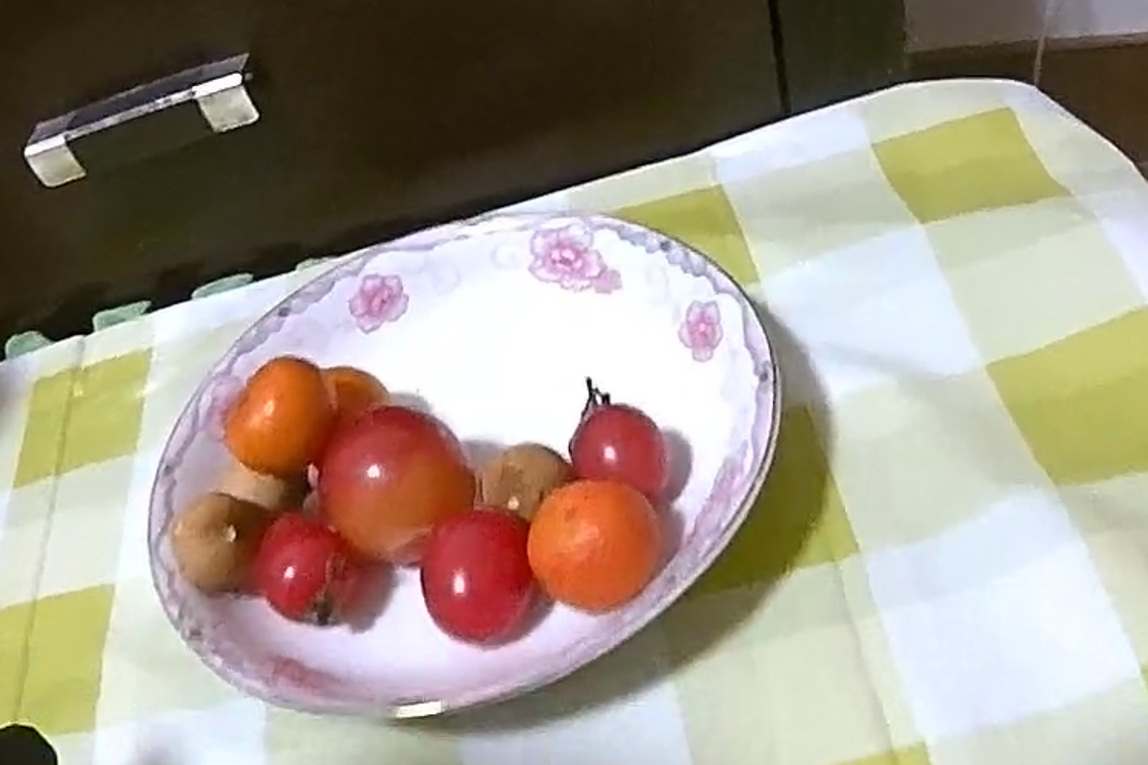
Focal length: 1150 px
If the photo is trimmed a little at a time from the bottom, which of the metal handle or the orange at 595,529 gets cut off first? Answer in JSON. -> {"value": "the orange"}
For the metal handle to have a larger x coordinate than the orange at 595,529, which way must the x-axis increase across the image: left or right? Answer in JSON. -> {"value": "left"}
If the camera had to face away from the metal handle, which way would it rotate, right or left? Answer in JSON. -> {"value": "right"}
